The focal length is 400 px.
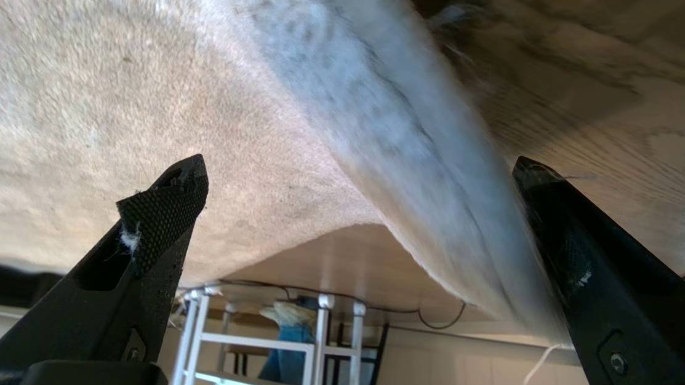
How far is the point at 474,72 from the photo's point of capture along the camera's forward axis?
255mm

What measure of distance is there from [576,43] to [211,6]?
0.200 meters

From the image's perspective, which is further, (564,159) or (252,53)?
(564,159)

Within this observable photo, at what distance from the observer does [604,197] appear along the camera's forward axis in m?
0.415

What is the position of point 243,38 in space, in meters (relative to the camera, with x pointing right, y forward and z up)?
(-0.055, 0.216, 0.084)

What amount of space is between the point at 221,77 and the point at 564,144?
267 millimetres

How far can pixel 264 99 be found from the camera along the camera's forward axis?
27.4cm

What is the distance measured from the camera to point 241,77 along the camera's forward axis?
0.826 feet

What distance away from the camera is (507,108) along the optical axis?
0.948ft

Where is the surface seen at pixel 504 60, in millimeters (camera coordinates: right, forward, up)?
(97, 246, 79)

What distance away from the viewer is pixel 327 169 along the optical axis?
0.375 meters

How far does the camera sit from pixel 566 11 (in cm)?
21.0

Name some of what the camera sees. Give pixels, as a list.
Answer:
- white metal rack (276, 346)

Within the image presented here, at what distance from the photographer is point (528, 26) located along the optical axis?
0.221 meters

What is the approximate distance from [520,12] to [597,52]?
6.0 centimetres

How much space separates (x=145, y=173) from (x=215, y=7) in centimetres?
28.6
